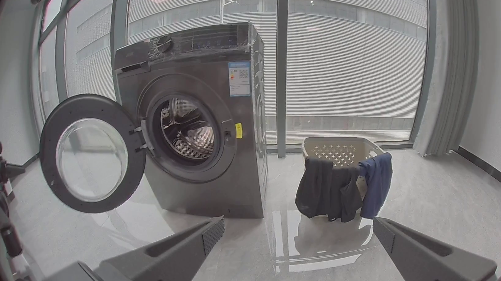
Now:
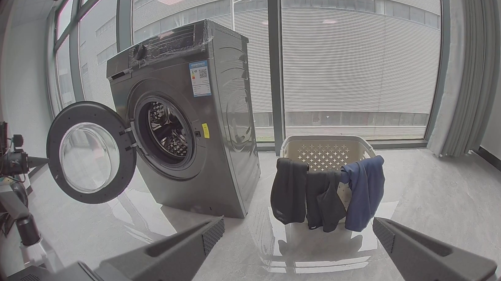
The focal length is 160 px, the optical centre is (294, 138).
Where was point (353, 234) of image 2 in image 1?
[364, 223]
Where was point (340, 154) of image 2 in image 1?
[348, 153]
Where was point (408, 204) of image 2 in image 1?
[404, 195]
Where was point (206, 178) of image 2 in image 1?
[229, 179]
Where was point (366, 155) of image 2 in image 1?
[373, 153]
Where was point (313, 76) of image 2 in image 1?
[314, 82]
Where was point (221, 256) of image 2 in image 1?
[248, 258]
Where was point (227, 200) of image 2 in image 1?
[249, 200]
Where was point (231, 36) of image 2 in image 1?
[258, 39]
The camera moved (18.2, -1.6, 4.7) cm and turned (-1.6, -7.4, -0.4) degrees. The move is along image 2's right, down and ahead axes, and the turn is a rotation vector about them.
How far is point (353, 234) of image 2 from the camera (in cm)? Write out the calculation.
In image 1: (364, 223)
Lens distortion: too large to triangulate
Depth ~ 62.6 cm
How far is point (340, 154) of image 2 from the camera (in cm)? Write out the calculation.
In image 1: (348, 153)
Lens distortion: small
With the camera's turn undone = (348, 153) rotated by (1.6, 7.4, 0.4) degrees = (372, 150)
Shift in x = 372 - 340 = 32 px
Pixels from centre = 372 - 294 = 78 px
Depth = (focal length * move right - pixels from centre * move ahead) / shift = (160 * 18.2 - 78 * 4.7) / 32 = (2912 - 366.6) / 32 = 2545.4 / 32 = 79.5 cm
